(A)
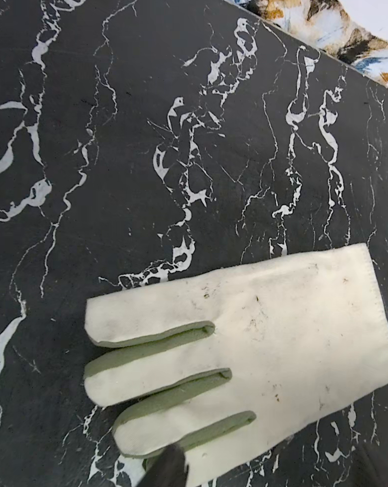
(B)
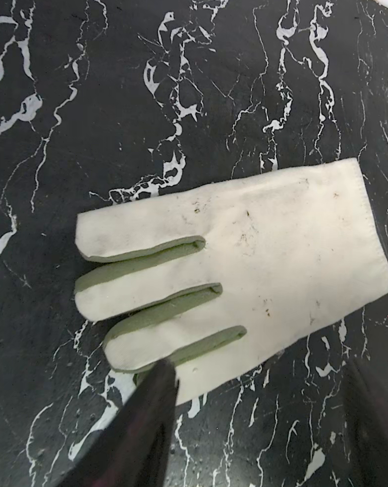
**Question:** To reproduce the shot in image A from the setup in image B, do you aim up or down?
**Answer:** up

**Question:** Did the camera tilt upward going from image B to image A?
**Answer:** yes

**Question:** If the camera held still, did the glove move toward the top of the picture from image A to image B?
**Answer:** yes

